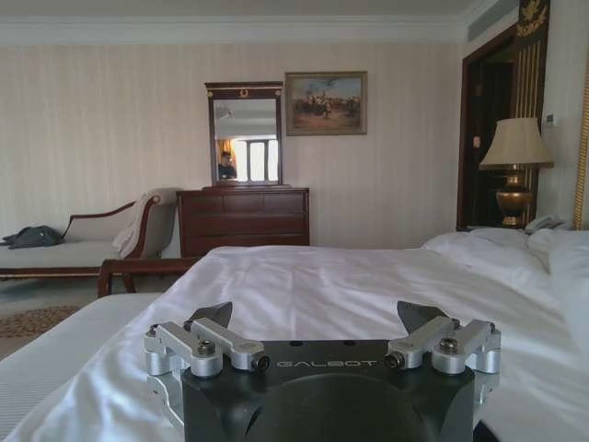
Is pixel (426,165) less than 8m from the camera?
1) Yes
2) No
1)

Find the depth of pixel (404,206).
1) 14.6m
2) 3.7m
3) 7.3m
2)

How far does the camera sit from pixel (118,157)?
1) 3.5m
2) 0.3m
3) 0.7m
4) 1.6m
1)

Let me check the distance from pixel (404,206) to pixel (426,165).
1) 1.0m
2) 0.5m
2)

